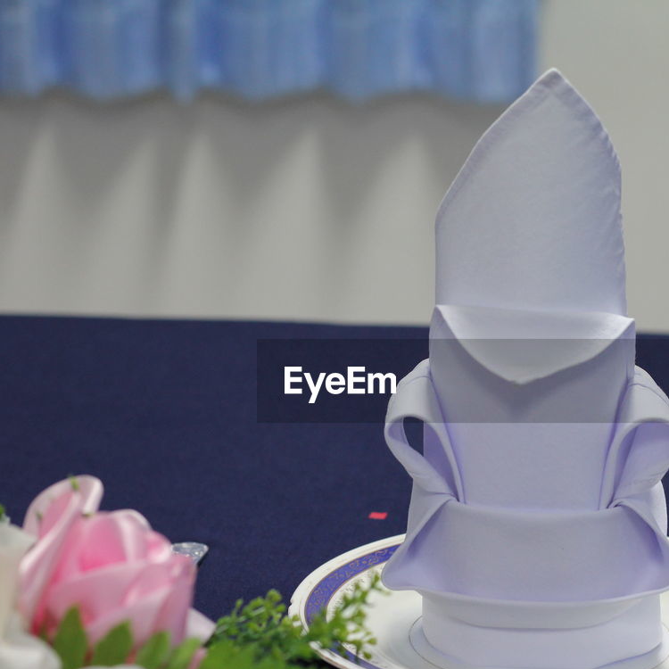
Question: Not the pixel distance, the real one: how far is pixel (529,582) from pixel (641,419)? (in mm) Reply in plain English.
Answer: I get 95 mm.

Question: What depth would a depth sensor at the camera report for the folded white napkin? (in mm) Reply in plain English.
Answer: Estimated at 942 mm.

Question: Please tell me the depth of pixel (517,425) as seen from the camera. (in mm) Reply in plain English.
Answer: About 943 mm.

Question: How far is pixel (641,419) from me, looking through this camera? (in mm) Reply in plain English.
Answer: Somewhere near 934 mm.

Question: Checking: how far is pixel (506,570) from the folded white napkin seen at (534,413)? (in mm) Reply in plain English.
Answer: About 77 mm, straight-line.

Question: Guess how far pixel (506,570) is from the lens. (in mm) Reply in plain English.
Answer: Pixel (506,570) sits about 939 mm away.

